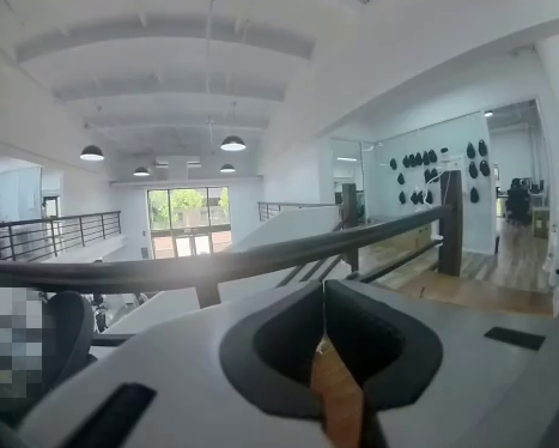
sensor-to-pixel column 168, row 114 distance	4.02m.
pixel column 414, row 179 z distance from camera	2.72m.
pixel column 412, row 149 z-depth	2.62m.
